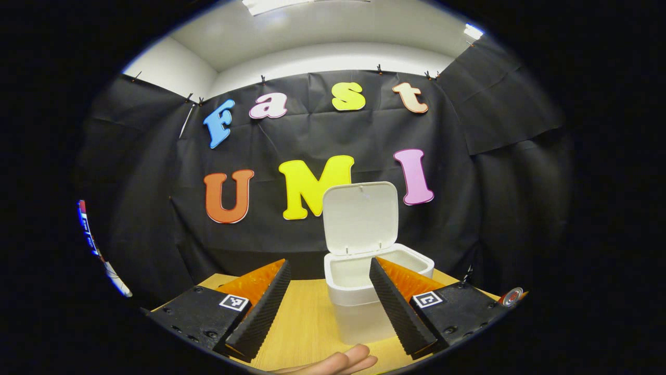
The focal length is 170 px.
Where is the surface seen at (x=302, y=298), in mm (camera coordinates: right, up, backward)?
(-111, -456, -503)

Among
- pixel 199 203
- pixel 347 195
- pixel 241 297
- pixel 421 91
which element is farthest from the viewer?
pixel 421 91

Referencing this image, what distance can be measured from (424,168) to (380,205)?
0.511 m

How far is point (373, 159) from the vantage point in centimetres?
76.3

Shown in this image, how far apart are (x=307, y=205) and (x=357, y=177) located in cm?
26.8

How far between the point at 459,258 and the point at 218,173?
132.7 centimetres

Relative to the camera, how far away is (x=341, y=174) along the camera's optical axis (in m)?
0.755

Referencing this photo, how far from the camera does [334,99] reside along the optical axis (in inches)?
31.66

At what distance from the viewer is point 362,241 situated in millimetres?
382

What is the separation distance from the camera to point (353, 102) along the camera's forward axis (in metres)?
0.809

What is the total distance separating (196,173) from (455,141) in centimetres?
142.6

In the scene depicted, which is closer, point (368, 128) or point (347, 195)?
point (347, 195)

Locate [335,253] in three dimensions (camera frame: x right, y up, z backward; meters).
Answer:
(0.009, -0.169, -0.379)

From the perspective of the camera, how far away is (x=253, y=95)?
0.791 meters

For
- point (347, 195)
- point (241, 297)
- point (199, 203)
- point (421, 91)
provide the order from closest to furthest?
point (241, 297), point (347, 195), point (199, 203), point (421, 91)

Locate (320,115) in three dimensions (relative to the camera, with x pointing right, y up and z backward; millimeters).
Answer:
(-60, 460, -800)

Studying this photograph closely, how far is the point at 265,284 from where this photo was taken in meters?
0.094

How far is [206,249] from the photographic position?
2.012 feet

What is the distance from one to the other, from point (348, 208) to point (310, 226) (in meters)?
0.372

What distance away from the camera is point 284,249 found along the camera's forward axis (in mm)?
666

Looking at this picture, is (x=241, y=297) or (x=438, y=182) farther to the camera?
(x=438, y=182)

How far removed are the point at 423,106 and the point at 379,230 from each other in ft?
2.989
